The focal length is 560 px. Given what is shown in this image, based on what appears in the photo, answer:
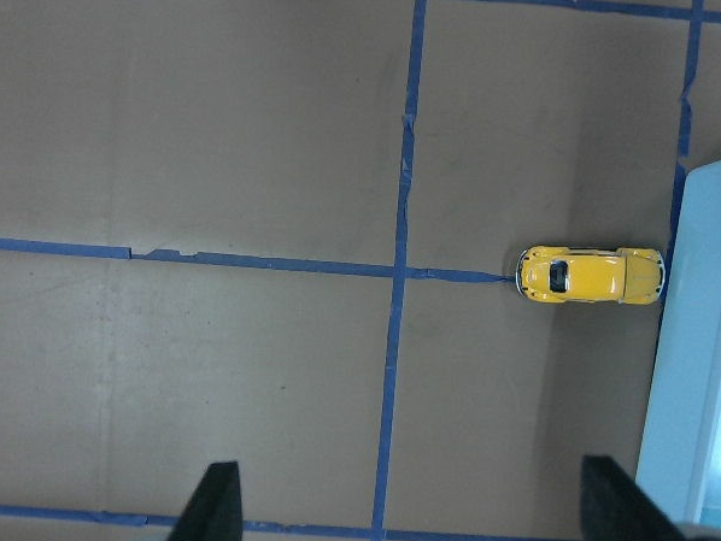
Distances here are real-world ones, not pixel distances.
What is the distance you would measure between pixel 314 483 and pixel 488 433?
0.16 metres

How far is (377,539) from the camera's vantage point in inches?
20.01

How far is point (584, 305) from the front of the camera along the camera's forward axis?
49.5cm

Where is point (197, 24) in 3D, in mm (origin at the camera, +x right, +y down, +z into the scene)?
(-136, -205, 468)

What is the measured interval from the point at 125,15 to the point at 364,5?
0.20m

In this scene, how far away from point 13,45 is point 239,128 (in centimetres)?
19.9

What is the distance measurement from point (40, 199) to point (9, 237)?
0.142 feet

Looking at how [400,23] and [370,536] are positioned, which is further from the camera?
[370,536]

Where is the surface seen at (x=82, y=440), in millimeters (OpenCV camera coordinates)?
(-246, 150, 497)

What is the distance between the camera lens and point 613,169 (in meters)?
0.48

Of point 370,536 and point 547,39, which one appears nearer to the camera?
point 547,39

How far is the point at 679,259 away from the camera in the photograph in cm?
47.5

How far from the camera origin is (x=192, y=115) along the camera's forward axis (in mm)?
474

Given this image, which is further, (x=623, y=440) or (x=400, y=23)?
(x=623, y=440)

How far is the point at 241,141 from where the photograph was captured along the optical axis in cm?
47.7

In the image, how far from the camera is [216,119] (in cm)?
47.5

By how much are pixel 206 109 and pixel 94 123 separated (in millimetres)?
95

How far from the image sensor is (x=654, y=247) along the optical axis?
0.49 metres

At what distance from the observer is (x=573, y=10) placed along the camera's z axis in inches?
18.53

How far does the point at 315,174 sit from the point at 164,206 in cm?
13.2

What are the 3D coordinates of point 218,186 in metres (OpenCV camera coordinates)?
(-0.121, -0.072, 0.480)
